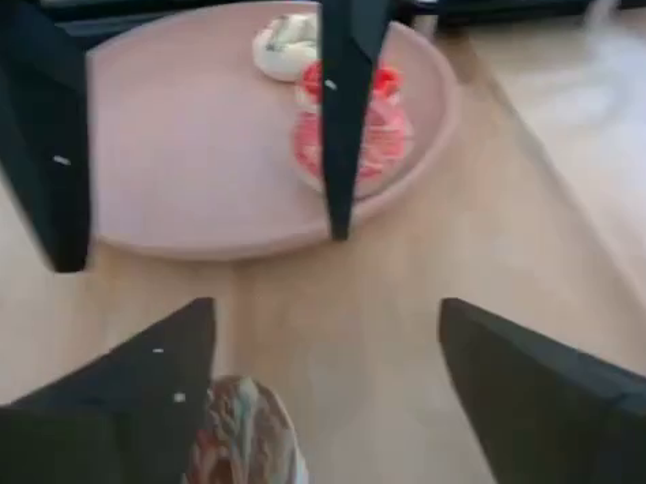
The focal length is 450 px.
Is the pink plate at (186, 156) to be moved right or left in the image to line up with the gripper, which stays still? right
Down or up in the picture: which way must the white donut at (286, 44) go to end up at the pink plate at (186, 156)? down
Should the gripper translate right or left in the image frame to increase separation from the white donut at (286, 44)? right
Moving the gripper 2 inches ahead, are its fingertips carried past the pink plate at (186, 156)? No.
